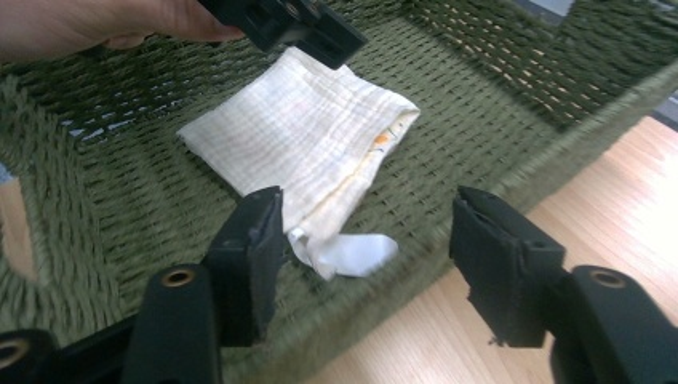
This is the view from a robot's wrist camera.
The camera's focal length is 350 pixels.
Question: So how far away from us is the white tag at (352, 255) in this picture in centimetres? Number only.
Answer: 22.3

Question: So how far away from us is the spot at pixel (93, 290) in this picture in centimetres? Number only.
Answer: 19.6

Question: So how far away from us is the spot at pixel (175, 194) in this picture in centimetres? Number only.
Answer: 26.6

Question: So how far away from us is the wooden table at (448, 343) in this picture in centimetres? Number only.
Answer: 21.1

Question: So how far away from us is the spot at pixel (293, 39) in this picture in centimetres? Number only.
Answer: 15.8

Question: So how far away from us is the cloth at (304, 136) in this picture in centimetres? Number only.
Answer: 27.4

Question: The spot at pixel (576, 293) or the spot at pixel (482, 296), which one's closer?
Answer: spot at pixel (576, 293)

